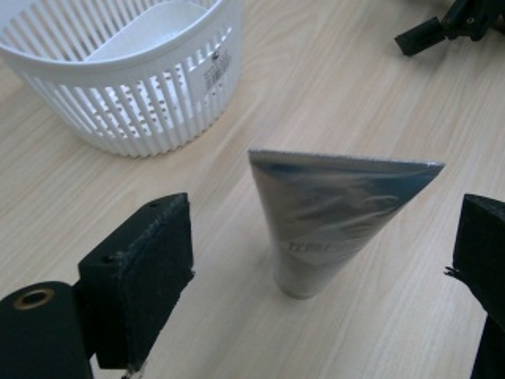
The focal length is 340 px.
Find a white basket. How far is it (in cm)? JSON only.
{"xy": [130, 62], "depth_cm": 17.6}
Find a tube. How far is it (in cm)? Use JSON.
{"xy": [333, 196], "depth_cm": 11.6}
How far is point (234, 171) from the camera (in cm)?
26.4
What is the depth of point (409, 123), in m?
0.298
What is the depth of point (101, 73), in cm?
17.6
